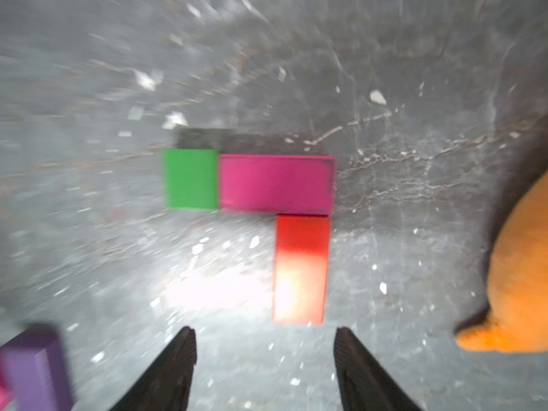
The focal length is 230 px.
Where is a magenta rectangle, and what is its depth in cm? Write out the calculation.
Position in the image: (276, 184)
Edge pixels: (219, 183), (334, 186)
Size in pixels = sqrt((334 - 219)^2 + (186 - 183)^2) = 115 px
Actual size: about 5.9 cm
Distance = focal length * actual size / size in pixels = 230 * 5.9 / 115 = 11.8 cm
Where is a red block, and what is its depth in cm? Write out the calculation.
Position in the image: (301, 233)
Edge pixels: (298, 323), (304, 216)
Size in pixels = sqrt((304 - 298)^2 + (323 - 216)^2) = 107 px
Actual size: about 6.0 cm
Distance = focal length * actual size / size in pixels = 230 * 6.0 / 107 = 12.9 cm
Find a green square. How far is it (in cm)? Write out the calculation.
Position in the image: (192, 184)
Edge pixels: (166, 179), (217, 179)
Size in pixels = 217 - 166 = 51 px
Actual size: about 2.7 cm
Distance = focal length * actual size / size in pixels = 230 * 2.7 / 51 = 12.2 cm
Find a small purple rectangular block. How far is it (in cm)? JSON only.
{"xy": [32, 361], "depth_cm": 15.3}
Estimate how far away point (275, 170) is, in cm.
11.7
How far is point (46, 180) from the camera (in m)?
0.140
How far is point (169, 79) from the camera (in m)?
0.125
